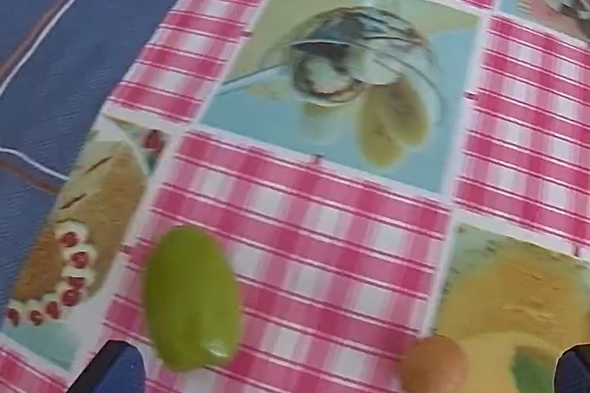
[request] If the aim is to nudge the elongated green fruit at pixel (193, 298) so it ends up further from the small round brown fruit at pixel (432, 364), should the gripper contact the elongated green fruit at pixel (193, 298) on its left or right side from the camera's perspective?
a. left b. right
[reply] b
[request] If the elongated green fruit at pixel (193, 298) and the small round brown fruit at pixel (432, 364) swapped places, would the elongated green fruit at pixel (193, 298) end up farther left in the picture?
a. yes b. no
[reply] b
